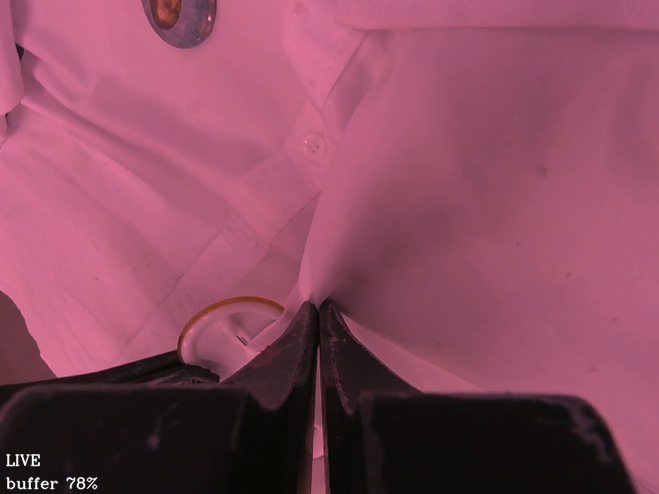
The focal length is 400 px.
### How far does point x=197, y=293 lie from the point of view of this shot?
Somewhere near 25.8 centimeters.

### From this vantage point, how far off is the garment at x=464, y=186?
14.5 centimeters, roughly.

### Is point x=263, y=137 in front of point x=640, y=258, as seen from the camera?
No.

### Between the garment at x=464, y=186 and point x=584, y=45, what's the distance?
approx 5.3 centimeters

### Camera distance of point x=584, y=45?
The depth is 11.3 centimeters.

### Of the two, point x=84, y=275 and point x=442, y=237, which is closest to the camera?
Point x=442, y=237 sits closer.

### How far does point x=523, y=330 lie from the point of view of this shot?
Roughly 14.8 centimeters.

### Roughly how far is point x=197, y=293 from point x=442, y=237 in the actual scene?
It comes to 16.7 centimeters.

